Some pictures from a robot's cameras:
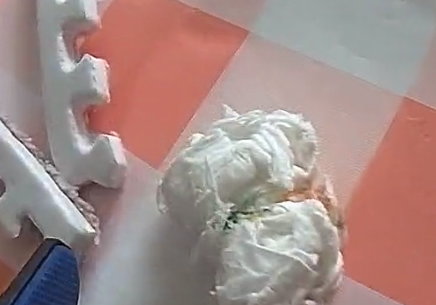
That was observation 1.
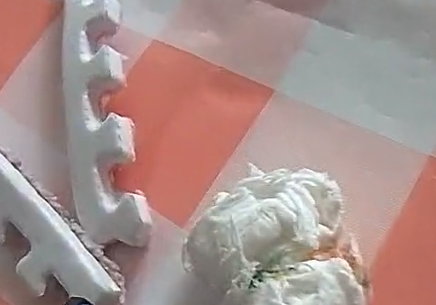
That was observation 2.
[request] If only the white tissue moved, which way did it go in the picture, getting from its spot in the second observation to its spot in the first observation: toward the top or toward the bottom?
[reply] toward the top
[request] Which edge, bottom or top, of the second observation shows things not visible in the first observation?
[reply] top
